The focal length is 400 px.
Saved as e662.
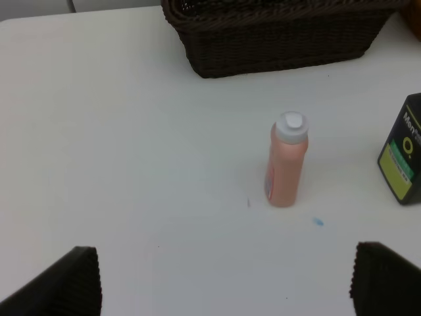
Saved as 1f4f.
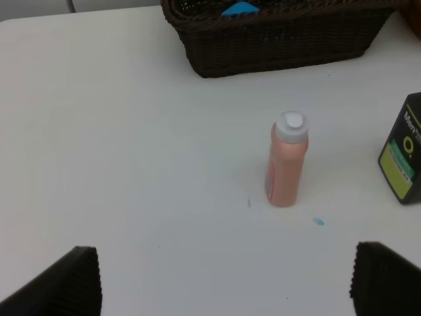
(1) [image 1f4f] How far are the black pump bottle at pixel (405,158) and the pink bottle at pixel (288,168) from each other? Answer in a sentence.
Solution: The distance of the black pump bottle at pixel (405,158) from the pink bottle at pixel (288,168) is about 118 mm.
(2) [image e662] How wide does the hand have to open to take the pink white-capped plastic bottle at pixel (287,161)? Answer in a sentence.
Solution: The span of the pink white-capped plastic bottle at pixel (287,161) from edge to edge is 31 mm.
